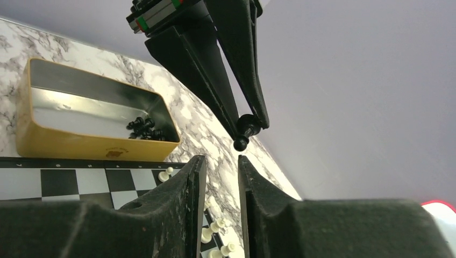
How far is the gold metal tray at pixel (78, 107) from where the picture was taken?
Answer:
33.3 cm
Where does the board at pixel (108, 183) sit laterally compared with the fingertips?
Answer:
13.7 cm left
How far does the TCP still need to travel forward to reach the level of the board?
Answer:
4.7 cm
left or right of the jaws: the gold metal tray
Answer:
left
